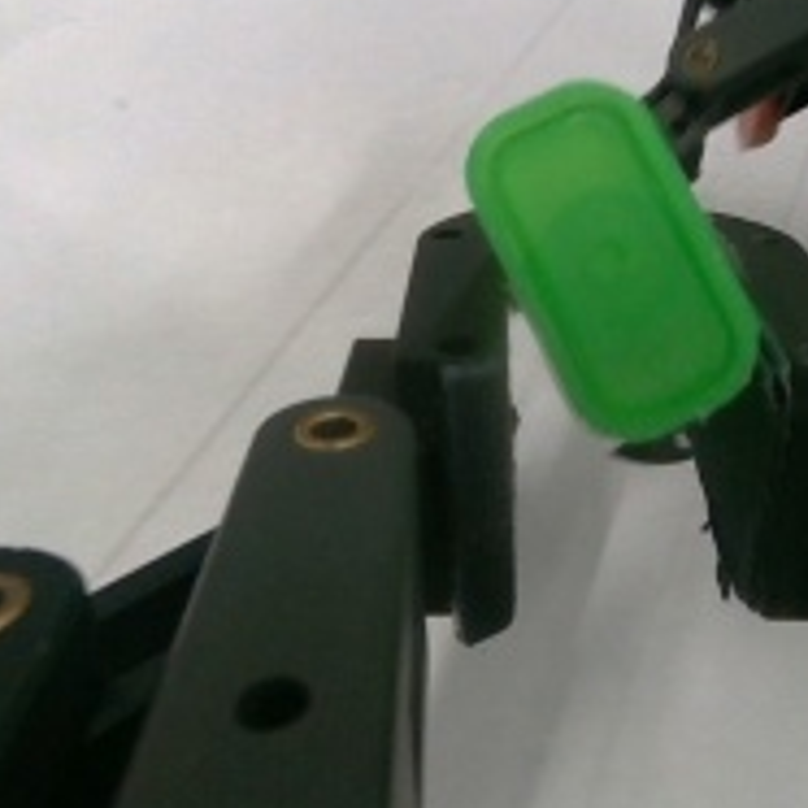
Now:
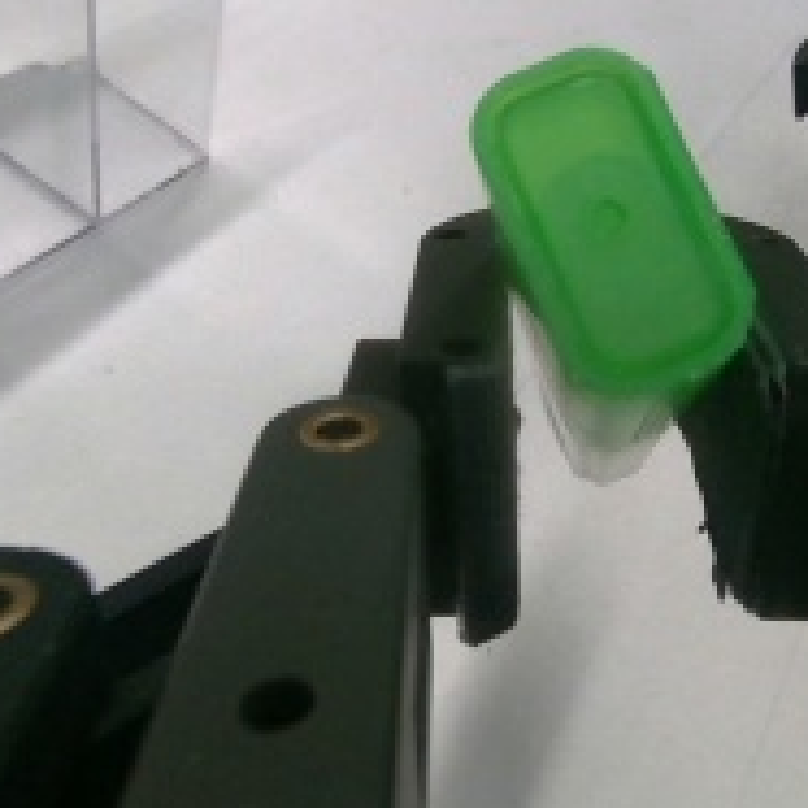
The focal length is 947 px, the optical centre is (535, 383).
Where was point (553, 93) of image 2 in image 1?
moved
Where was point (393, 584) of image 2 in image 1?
on the gripper
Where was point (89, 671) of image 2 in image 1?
on the gripper
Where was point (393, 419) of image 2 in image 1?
on the gripper
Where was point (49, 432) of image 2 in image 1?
out of view
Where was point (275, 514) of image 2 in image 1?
on the gripper
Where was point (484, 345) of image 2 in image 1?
on the gripper
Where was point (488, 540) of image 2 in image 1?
on the gripper
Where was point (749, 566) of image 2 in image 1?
on the gripper
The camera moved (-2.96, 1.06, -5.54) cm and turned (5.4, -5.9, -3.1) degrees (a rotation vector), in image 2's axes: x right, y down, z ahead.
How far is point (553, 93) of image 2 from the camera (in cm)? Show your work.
In image 1: it moved, so can't triangulate
Estimated depth: about 8.7 cm
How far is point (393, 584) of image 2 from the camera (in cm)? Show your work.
In image 1: it moves with the camera, so can't triangulate
Estimated depth: about 6.3 cm
